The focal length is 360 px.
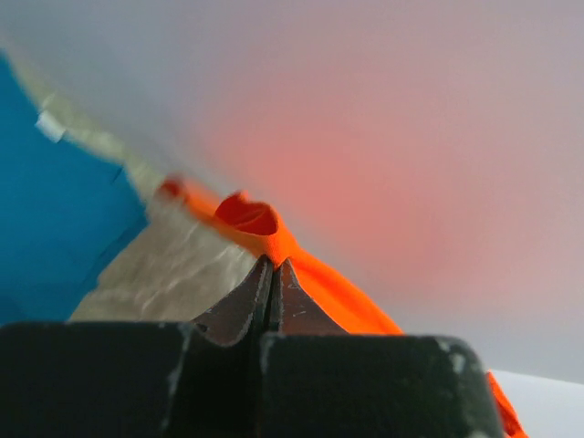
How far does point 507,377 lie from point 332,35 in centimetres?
94.8

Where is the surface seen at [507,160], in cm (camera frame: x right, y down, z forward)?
(18.1, -5.1, 29.6)

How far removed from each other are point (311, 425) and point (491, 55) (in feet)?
0.871

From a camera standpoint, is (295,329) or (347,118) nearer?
(295,329)

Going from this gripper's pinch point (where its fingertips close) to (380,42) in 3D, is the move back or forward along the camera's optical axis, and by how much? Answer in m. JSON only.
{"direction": "forward", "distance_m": 0.091}

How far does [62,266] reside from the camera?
35.2 centimetres

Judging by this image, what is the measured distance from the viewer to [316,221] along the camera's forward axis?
18.88 inches

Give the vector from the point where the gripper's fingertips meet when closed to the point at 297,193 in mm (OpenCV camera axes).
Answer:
(15, -51, 286)

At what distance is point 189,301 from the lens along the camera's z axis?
1.617 feet

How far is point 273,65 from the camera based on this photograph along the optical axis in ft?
0.924

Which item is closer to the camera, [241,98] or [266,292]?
[266,292]

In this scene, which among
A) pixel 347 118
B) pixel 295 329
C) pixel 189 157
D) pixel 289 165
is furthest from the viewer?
pixel 189 157

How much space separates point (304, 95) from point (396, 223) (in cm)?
20.4

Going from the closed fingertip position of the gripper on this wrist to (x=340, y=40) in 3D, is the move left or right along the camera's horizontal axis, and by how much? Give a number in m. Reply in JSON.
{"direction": "right", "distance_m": 0.041}

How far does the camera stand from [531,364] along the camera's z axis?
76.4 cm

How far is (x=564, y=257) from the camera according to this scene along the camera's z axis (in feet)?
1.286

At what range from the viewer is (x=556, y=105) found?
9.56 inches

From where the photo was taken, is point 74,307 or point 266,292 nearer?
point 266,292

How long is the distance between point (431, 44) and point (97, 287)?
399 mm

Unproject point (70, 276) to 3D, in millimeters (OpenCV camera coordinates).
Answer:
(-222, 56, 357)

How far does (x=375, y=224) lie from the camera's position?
445 mm

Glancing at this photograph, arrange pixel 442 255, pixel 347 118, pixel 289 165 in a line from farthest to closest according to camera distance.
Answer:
1. pixel 442 255
2. pixel 289 165
3. pixel 347 118

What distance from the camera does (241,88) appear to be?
312mm

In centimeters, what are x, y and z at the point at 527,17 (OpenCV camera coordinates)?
(13.6, -11.7, 20.3)

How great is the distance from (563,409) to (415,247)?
2.162 feet

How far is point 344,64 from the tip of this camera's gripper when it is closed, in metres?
0.181

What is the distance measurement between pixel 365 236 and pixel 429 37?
0.943ft
